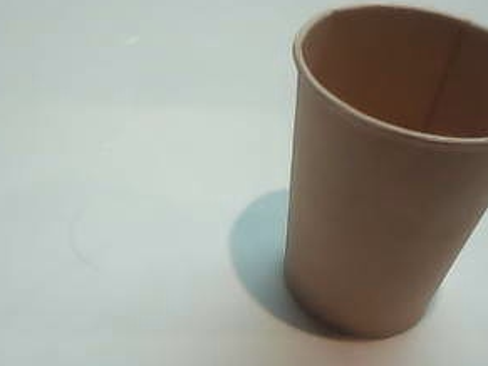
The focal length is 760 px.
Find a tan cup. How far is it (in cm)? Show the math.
Location: (421, 106)
Endpoints: (414, 325), (427, 13)
Span in the image = √((427 − 414)² + (325 − 13)²) = 312 px
Real span ≈ 10.6 cm
Distance from the camera = focal length × real span / span in the image = 760 × 10.6 / 312 = 25.8 cm
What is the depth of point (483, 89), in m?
0.244
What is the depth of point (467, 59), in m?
0.247
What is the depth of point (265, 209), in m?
0.310
